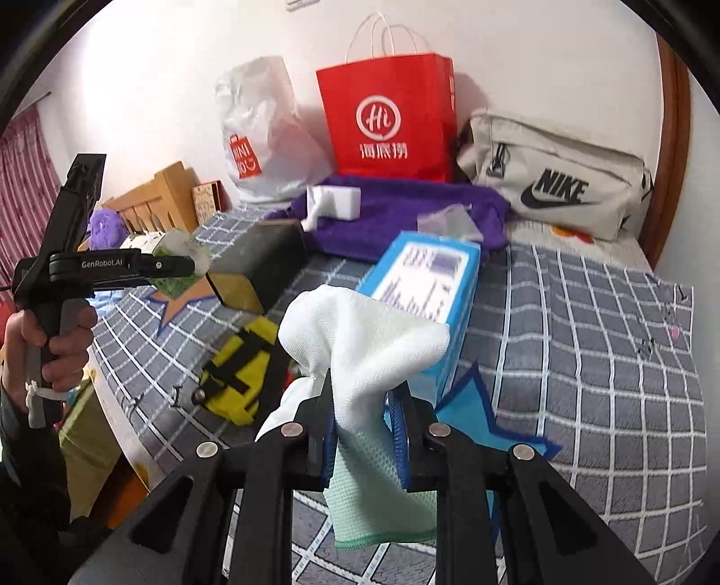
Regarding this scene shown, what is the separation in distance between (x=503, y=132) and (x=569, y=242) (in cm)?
20.5

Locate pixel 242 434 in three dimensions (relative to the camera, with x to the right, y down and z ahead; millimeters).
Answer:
(-110, 114, 210)

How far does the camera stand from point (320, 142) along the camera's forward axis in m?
0.566

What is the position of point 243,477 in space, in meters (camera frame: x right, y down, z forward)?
(-0.036, 0.050, 0.064)

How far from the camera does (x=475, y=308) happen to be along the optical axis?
0.278 meters

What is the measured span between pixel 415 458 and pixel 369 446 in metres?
0.033

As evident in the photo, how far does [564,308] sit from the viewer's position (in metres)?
0.255

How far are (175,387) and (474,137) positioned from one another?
56.3 centimetres

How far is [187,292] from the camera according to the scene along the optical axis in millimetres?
374

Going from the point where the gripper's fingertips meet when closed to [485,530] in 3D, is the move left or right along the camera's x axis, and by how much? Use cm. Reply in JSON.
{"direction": "right", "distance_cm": 2.4}

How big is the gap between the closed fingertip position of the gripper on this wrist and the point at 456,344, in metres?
0.118

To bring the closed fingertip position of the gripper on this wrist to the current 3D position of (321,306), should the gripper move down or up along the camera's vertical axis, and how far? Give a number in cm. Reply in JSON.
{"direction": "up", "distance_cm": 3.6}

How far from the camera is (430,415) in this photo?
0.291 ft

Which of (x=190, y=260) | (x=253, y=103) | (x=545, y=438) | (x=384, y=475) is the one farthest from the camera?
(x=253, y=103)

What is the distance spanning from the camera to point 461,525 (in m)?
0.042

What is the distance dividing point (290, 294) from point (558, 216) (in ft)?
1.413

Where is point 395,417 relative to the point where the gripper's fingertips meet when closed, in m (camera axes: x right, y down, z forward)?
(0.009, 0.003, -0.037)

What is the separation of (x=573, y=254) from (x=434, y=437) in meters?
0.393

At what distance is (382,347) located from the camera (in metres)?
0.103

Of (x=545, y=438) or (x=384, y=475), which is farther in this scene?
(x=545, y=438)

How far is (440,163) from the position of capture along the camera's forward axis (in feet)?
1.397

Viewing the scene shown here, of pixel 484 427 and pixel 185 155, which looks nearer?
pixel 484 427

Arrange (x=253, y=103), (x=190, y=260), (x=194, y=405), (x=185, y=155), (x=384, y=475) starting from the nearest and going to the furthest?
(x=384, y=475)
(x=190, y=260)
(x=194, y=405)
(x=253, y=103)
(x=185, y=155)

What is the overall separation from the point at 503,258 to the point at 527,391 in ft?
0.638

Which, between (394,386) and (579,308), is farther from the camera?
(579,308)

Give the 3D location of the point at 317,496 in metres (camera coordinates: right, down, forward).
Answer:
(-0.036, 0.141, 0.168)

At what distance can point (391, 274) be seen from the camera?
243 mm
